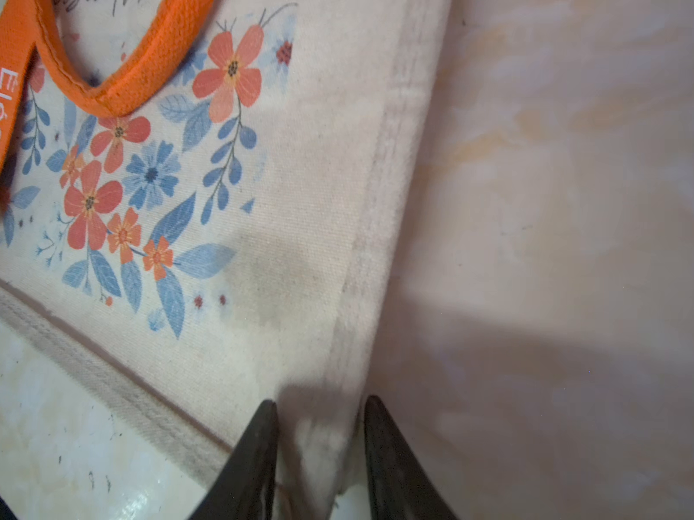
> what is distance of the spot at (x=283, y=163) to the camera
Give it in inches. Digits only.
4.2
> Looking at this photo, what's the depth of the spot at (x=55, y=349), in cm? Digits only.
15.3
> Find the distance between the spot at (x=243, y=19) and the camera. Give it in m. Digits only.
0.118
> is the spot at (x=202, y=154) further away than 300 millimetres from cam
no
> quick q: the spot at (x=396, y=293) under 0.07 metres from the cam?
no
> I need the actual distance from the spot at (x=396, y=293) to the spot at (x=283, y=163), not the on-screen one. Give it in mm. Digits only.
60
